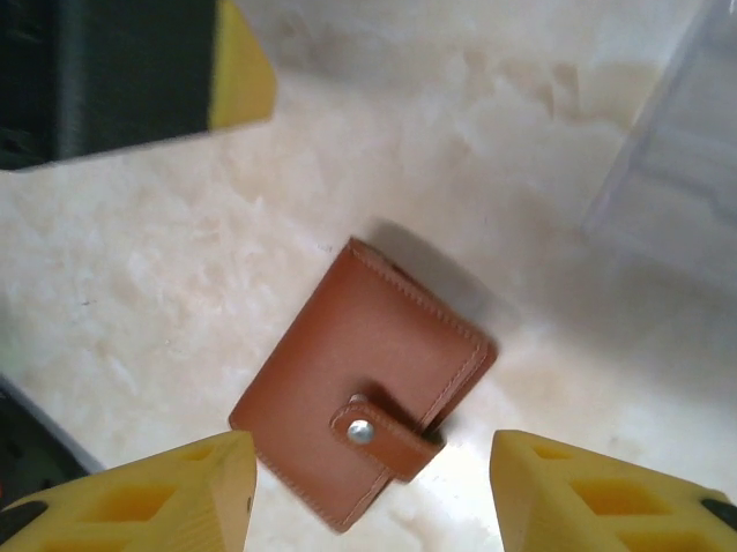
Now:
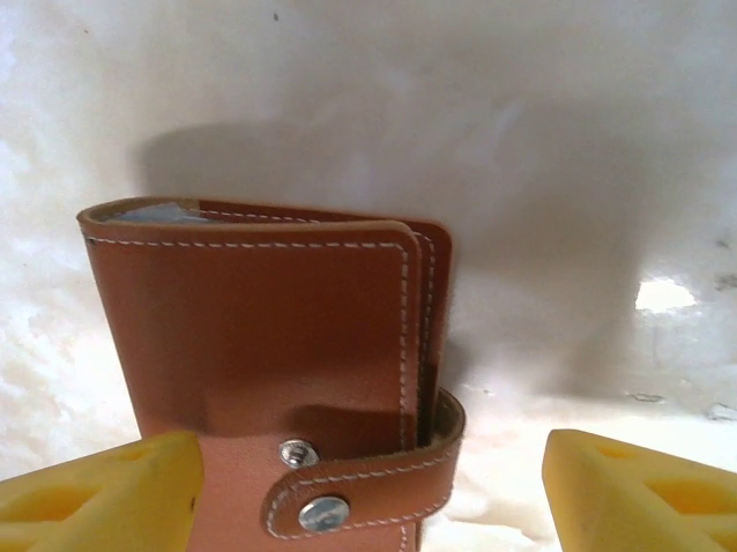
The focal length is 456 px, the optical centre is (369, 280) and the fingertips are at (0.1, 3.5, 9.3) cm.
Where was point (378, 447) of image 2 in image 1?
[402, 425]
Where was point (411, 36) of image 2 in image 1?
[534, 266]
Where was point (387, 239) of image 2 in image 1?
[476, 337]
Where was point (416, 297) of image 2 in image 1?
[469, 368]
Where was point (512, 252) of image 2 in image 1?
[518, 383]
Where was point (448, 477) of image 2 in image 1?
[419, 466]
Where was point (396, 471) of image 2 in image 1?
[403, 439]
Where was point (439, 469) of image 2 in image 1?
[419, 457]
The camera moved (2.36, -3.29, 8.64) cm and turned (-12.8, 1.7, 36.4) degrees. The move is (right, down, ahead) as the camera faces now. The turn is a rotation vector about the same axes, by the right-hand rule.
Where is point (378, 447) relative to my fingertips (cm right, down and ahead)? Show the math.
Match in image 1: (402, 425)
Lens distortion: small
Corrected for the turn = (402, 425) rotated by (12.8, -1.7, -36.4) degrees = (434, 283)
Disparity in y = 283 - 447 = -164 px
Pixels from centre = 283 - 280 = 3 px
Depth = (focal length * move down - pixels from centre * move ahead) / disparity = (456 * (-3.29) - 3 * 8.64) / (-164) = (-1500.24 - 25.92) / (-164) = -1526.16 / (-164) = 9.3 cm
Right of the camera = (x - centre x) * depth / focal length = (378 - 369) * 9.3 / 456 = 0.2 cm
Down from the camera = (y - centre y) * depth / focal length = (447 - 280) * 9.3 / 456 = 3.4 cm
Offset = (right, down, depth) - fingertips = (0.2, 3.4, 9.3) - (0.1, 3.5, 9.3) = (0.1, -0.1, 0.0) cm
Between the fingers? yes
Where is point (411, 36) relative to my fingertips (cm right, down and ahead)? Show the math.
Match in image 1: (534, 266)
Lens distortion: small
Corrected for the turn = (534, 266) rotated by (12.8, -1.7, -36.4) degrees = (454, 72)
Disparity in x = 454 - 411 = 43 px
Pixels from centre = 454 - 369 = 85 px
Depth = (focal length * move right - pixels from centre * move ahead) / disparity = (456 * 2.36 - 85 * 8.64) / 43 = (1076.16 - 734.4) / 43 = 341.76 / 43 = 7.9 cm
Right of the camera = (x - centre x) * depth / focal length = (411 - 369) * 7.9 / 456 = 0.7 cm
Down from the camera = (y - centre y) * depth / focal length = (36 - 280) * 7.9 / 456 = -4.2 cm
Offset = (right, down, depth) - fingertips = (0.7, -4.2, 7.9) - (0.1, 3.5, 9.3) = (0.6, -7.7, -1.4) cm
Between the fingers? no
